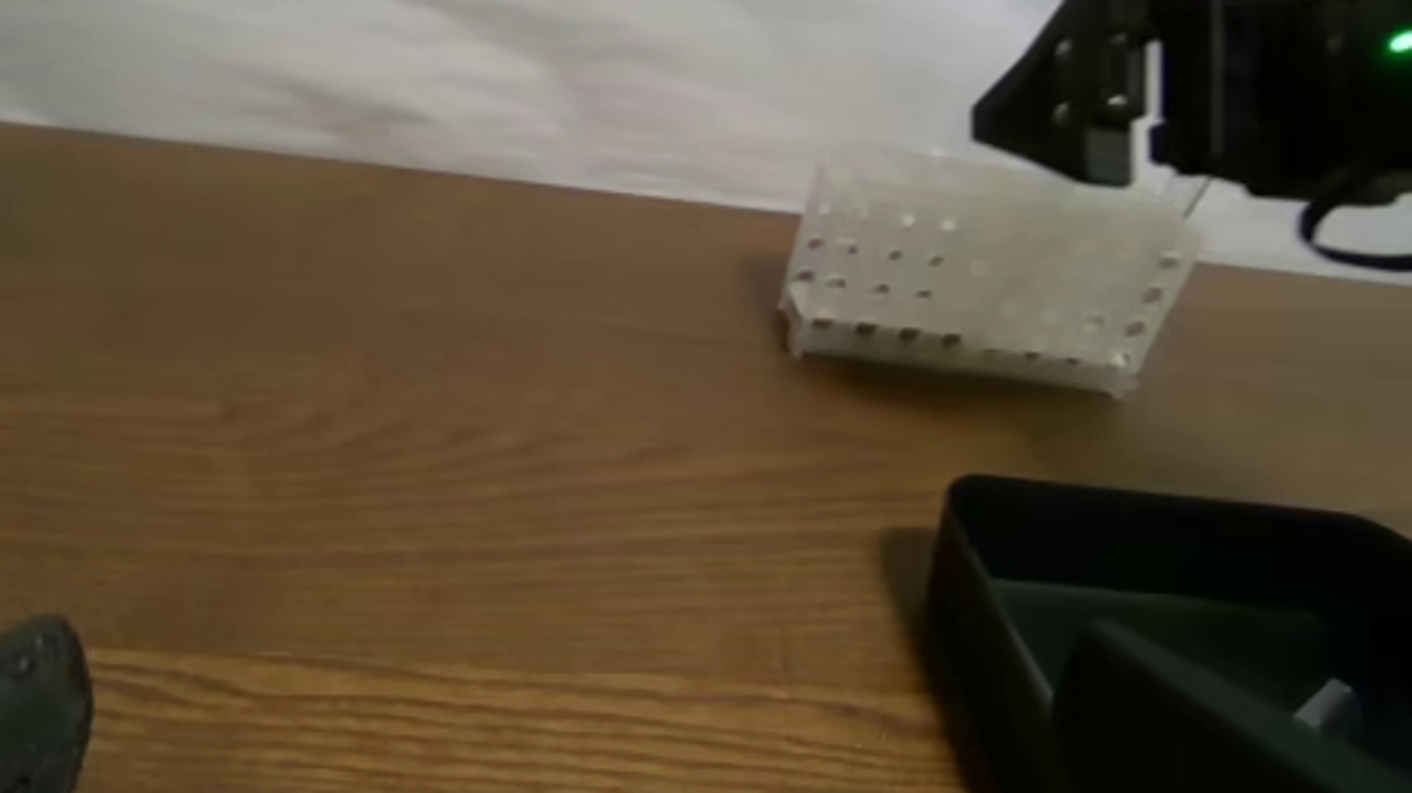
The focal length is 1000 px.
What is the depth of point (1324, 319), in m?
0.63
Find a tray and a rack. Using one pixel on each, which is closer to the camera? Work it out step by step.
Tray: at (1140, 512), depth ≈ 35.9 cm
Rack: at (990, 274), depth ≈ 47.6 cm
Compare the depths: 35.9 < 47.6
Answer: tray
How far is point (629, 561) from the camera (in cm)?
35.8
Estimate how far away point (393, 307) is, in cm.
48.7
